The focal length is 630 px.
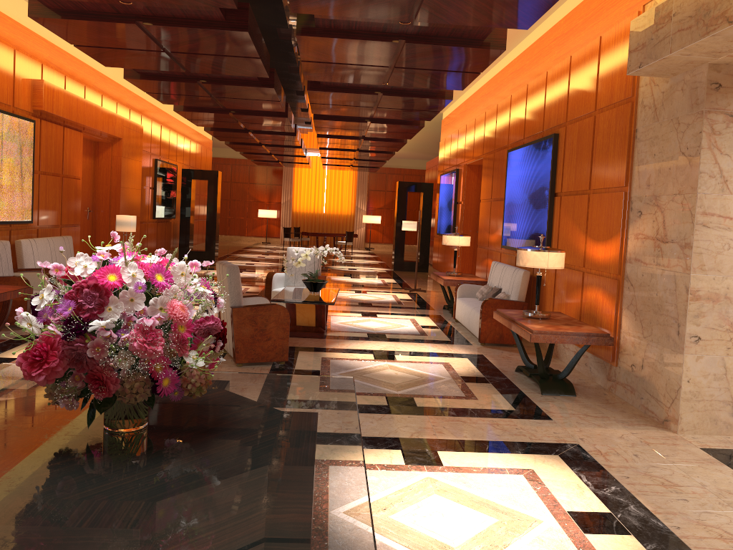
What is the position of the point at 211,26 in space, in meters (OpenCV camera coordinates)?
(-1.56, -2.24, 6.38)

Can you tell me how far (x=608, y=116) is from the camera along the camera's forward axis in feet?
20.0

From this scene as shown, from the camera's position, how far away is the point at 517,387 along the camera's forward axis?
5822mm

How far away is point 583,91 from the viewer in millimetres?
6785

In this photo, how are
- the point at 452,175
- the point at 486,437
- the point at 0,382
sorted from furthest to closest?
the point at 452,175 → the point at 486,437 → the point at 0,382

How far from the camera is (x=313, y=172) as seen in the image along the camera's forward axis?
94.6 ft

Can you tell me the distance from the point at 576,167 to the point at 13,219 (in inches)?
283

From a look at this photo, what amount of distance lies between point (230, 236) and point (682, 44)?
26.0 m

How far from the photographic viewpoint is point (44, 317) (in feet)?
6.07

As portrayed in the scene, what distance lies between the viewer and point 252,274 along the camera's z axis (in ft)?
47.9

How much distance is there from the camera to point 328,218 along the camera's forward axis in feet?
95.0

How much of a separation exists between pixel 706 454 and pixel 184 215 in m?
15.0

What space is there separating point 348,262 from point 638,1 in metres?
14.8

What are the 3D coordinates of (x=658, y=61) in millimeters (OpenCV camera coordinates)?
(2124, -1371, 4619)

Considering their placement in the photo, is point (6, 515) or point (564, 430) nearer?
point (6, 515)

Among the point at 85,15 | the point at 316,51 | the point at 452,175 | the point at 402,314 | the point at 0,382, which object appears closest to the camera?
the point at 0,382

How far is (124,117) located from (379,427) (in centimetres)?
1004

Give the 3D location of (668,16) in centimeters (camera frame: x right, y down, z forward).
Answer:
(213, -165, 449)

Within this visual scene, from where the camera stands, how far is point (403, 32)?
6.45 meters

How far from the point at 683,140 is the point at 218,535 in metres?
4.63

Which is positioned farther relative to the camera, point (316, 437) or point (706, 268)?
point (706, 268)

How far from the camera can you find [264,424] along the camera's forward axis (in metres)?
2.24

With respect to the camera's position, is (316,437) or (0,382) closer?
(316,437)
